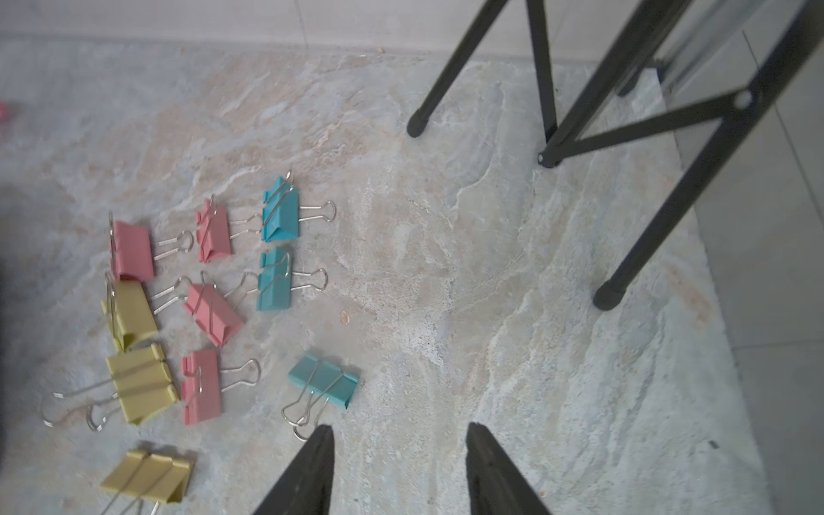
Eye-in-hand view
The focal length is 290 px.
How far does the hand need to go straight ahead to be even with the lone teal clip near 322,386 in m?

0.10

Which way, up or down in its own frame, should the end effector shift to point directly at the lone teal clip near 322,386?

down

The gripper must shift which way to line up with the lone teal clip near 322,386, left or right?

left

